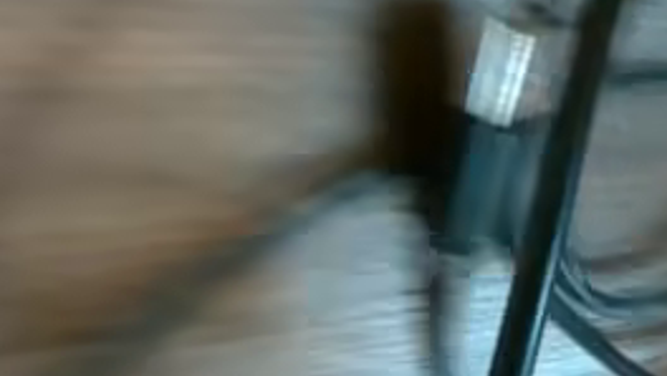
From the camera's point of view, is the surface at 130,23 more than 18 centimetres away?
no
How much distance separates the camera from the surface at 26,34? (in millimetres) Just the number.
89
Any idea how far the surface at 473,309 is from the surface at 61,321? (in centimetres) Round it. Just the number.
6
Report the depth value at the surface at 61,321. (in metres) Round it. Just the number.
0.10
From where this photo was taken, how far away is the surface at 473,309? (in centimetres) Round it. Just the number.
12
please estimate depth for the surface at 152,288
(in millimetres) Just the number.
104
